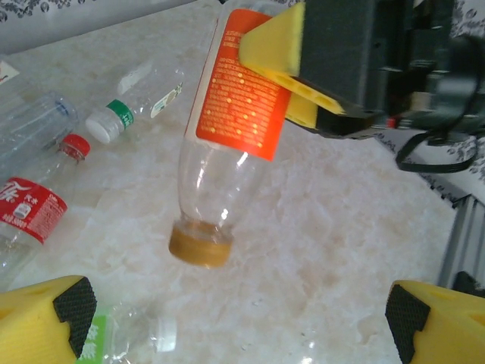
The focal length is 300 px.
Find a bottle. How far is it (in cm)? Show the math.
Position in the image: (236, 119)
Edge pixels: (189, 121), (276, 146)
Span in pixels = √((276 − 189)² + (146 − 121)²) = 91 px
Real span ≈ 5.4 cm
Distance = focal length × real span / span in pixels = 300 × 5.4 / 91 = 17.8 cm
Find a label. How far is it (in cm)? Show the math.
Position in the image: (31, 208)
Edge pixels: (18, 228), (40, 185)
Span in pixels = √((40 − 18)² + (228 − 185)²) = 48 px
Real span ≈ 4.4 cm
Distance = focal length × real span / span in pixels = 300 × 4.4 / 48 = 27.5 cm
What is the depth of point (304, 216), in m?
0.462
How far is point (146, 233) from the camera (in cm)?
36.8
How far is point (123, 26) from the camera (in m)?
0.527
